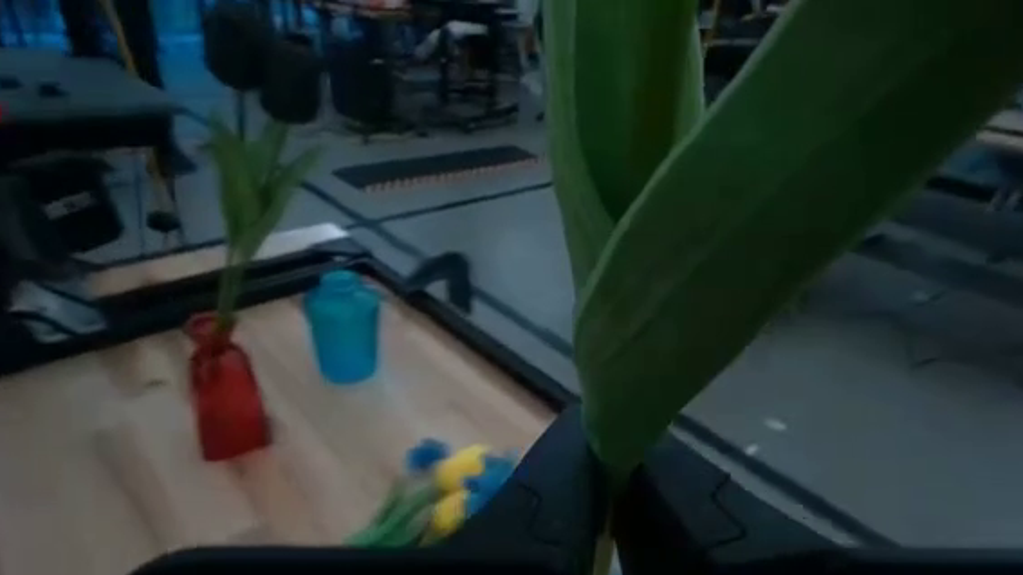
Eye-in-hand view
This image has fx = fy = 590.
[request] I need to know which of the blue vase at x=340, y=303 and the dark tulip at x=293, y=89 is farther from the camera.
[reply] the blue vase
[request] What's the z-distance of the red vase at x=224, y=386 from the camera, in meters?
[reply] 0.442 meters
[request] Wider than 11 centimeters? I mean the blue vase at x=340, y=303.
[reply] no
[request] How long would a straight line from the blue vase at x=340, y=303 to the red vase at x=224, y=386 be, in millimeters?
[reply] 118 millimeters
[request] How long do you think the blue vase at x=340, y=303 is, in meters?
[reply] 0.105 meters
